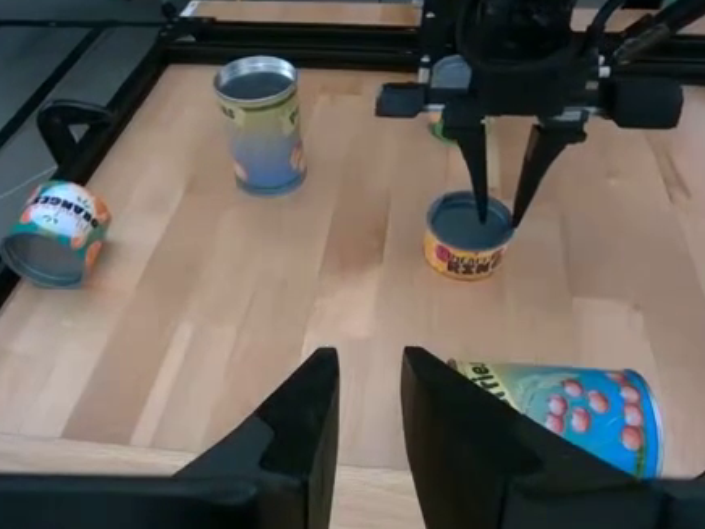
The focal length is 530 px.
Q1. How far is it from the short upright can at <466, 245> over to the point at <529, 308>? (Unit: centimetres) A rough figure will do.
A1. 6 centimetres.

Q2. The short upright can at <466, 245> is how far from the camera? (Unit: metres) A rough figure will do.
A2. 0.39 metres.

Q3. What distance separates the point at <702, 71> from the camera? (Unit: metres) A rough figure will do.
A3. 0.57 metres.

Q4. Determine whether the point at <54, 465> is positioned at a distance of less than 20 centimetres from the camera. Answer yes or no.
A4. No.

